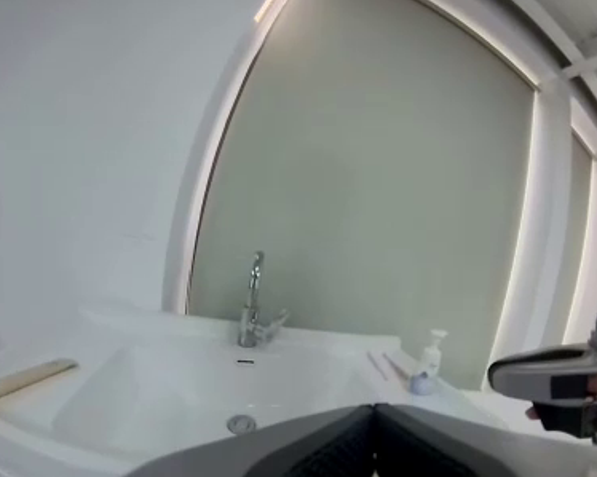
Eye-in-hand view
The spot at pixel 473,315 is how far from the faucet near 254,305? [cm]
104.7 centimetres.

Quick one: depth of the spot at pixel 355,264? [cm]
88.0 centimetres.

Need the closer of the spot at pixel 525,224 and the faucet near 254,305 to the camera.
The faucet near 254,305.

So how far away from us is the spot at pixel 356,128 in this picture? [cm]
90.3 centimetres.

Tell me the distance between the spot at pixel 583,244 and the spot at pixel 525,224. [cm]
96.8 centimetres.

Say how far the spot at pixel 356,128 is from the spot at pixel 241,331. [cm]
81.2 centimetres.

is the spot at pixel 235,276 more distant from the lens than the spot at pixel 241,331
Yep.

